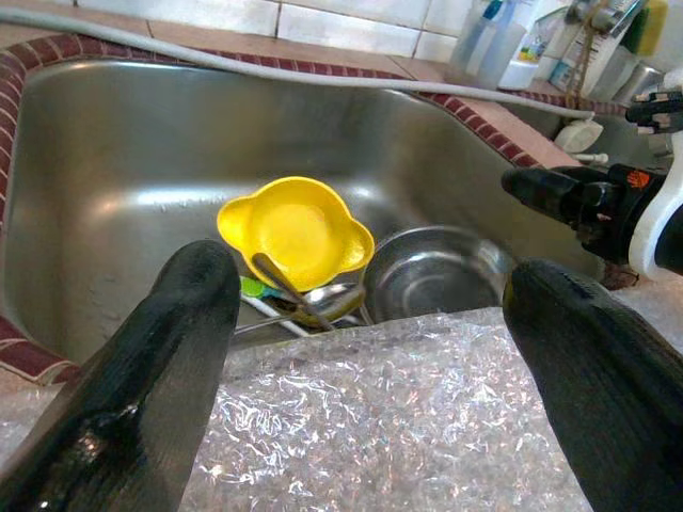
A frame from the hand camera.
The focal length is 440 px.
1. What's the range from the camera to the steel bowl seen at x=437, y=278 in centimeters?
Its depth is about 43.5 centimetres.
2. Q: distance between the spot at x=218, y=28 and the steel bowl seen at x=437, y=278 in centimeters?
That's roughly 33.8 centimetres.
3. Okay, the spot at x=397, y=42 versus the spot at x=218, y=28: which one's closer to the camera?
The spot at x=218, y=28 is the nearer one.
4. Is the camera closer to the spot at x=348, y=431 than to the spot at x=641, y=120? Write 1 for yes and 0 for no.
1
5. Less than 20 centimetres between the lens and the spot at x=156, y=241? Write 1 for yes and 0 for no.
0
